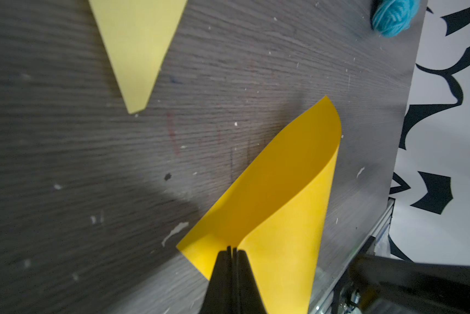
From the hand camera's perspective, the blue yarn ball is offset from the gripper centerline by thirteen centimetres up.
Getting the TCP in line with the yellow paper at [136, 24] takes three centimetres to the left and ten centimetres up.
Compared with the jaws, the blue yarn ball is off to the right.
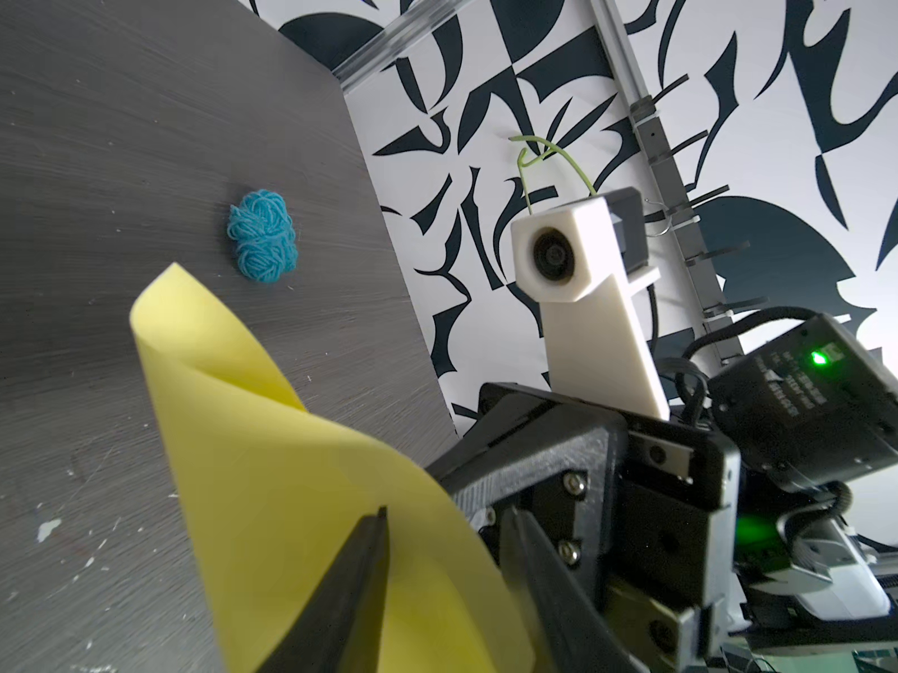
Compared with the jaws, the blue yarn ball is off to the left.
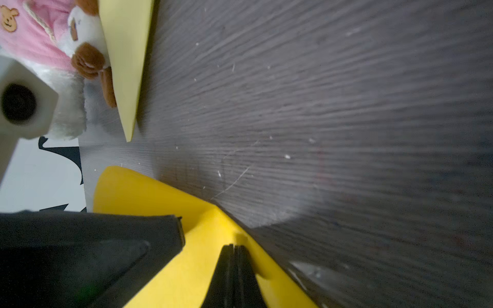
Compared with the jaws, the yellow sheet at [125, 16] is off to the left.
